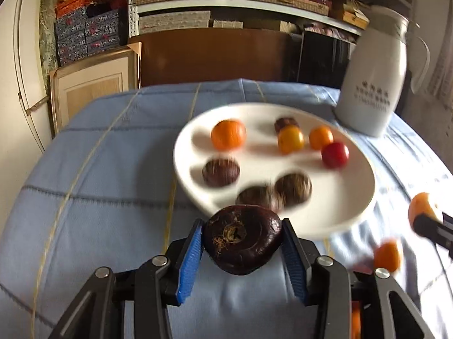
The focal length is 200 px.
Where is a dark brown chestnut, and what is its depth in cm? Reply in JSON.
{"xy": [242, 243], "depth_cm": 10.4}
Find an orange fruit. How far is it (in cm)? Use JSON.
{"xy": [388, 256], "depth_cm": 14.3}
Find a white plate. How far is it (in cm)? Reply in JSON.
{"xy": [354, 195], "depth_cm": 21.1}
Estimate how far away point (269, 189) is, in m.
0.179
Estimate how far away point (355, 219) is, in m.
0.159
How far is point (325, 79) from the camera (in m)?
0.997
